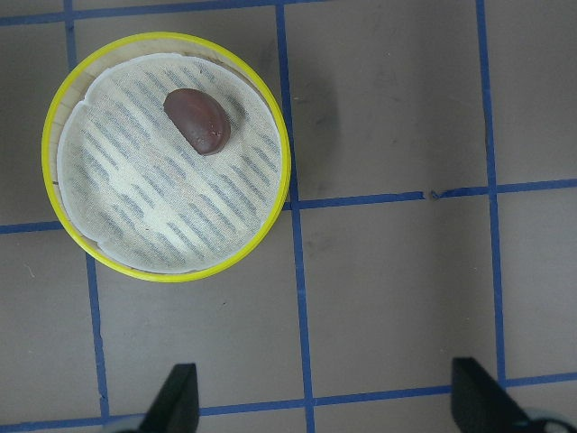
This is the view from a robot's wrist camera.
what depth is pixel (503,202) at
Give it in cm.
50.0 centimetres
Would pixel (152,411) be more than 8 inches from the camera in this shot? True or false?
False
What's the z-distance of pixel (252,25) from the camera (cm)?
48.1 centimetres
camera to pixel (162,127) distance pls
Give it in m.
0.401 metres
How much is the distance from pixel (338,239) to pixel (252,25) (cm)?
26.8 centimetres
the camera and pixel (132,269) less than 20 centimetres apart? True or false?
False
